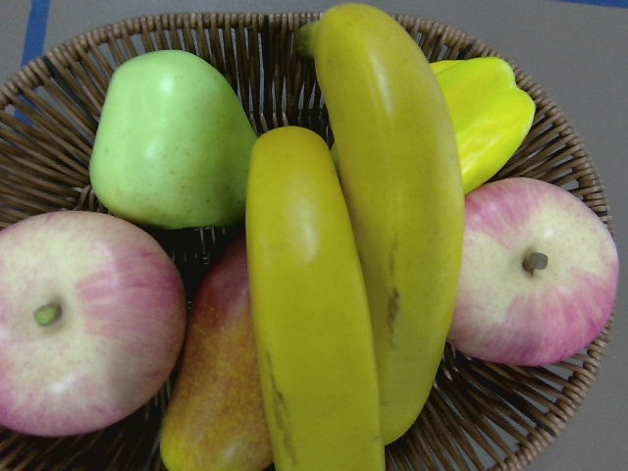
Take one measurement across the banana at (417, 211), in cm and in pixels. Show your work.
Physical span: about 3.8 cm
Opposite edges: (353, 226), (463, 201)
Span in the image = sqrt((463 - 353)^2 + (226 - 201)^2) = 113 px
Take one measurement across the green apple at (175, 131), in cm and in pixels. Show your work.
Physical span: about 7.3 cm
Opposite edges: (160, 226), (188, 52)
Span in the image = sqrt((188 - 160)^2 + (226 - 52)^2) = 176 px
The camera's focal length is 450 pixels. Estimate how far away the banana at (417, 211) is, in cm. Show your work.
Depth = focal length * physical span / span in the image = 450 * 3.8 / 113 = 15.1 cm
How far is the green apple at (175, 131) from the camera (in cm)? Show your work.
Depth = focal length * physical span / span in the image = 450 * 7.3 / 176 = 18.7 cm
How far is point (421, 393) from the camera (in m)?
0.175
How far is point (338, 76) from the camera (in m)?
0.159
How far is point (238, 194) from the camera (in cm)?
19.7
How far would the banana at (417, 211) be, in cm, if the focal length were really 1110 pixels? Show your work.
Depth = focal length * physical span / span in the image = 1110 * 3.8 / 113 = 37.3 cm
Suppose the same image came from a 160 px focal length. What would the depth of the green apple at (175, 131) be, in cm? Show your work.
Depth = focal length * physical span / span in the image = 160 * 7.3 / 176 = 6.6 cm
